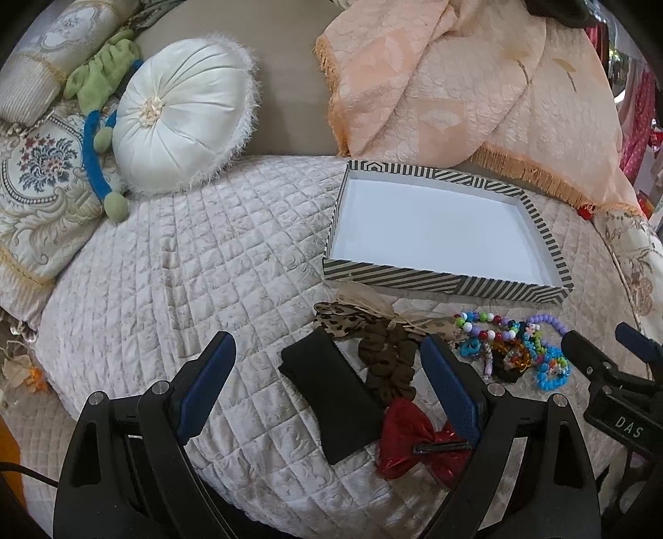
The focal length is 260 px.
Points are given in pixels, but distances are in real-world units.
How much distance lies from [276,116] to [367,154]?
0.737 feet

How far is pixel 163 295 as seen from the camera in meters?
0.272

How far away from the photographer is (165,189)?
0.425m

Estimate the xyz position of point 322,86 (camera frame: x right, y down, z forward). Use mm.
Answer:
(-11, -382, 426)

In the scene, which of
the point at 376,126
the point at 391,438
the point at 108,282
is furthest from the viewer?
the point at 376,126

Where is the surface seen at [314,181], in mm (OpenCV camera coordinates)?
(-23, -156, 425)

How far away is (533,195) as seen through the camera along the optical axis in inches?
16.16

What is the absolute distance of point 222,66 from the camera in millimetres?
337

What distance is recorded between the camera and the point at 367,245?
12.43 inches

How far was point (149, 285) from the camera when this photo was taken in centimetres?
28.6

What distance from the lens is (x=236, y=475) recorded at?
155 mm

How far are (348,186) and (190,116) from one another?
1.066 ft

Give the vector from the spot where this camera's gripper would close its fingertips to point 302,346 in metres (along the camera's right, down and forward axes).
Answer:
(-0.021, 0.026, 0.073)

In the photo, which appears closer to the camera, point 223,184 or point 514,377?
point 514,377

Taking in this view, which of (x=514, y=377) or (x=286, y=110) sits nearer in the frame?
(x=514, y=377)

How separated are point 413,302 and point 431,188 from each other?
237 millimetres

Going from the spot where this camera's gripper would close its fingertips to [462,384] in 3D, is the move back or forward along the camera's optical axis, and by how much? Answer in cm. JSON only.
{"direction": "back", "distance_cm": 5.7}

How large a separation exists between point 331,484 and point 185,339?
201 millimetres

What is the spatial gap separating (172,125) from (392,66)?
421 mm

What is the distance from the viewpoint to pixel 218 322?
9.91 inches

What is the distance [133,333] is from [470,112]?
0.630 m

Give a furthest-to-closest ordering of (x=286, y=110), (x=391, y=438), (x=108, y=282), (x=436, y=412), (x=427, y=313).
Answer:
1. (x=286, y=110)
2. (x=108, y=282)
3. (x=427, y=313)
4. (x=436, y=412)
5. (x=391, y=438)

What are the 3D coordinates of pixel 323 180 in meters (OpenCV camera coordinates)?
(-0.007, -0.158, 0.425)

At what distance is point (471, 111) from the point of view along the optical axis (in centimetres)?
34.7

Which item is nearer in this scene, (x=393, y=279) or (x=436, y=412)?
(x=436, y=412)

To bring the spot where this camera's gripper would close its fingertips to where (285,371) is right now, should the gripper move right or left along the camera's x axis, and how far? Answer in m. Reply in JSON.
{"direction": "left", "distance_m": 0.035}

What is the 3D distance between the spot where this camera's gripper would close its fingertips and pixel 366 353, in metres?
0.098
